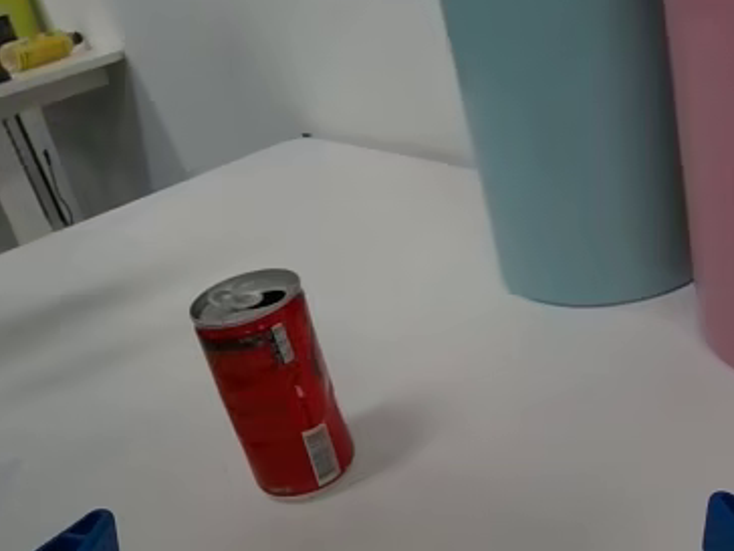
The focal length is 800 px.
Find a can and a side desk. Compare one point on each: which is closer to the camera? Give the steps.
Can: pixel (273, 384), depth ≈ 35.5 cm
Side desk: pixel (15, 81), depth ≈ 158.2 cm
Comparison: 35.5 < 158.2
Closer: can
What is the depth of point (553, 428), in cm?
39.2
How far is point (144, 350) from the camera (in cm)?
58.3
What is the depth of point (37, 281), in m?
0.788
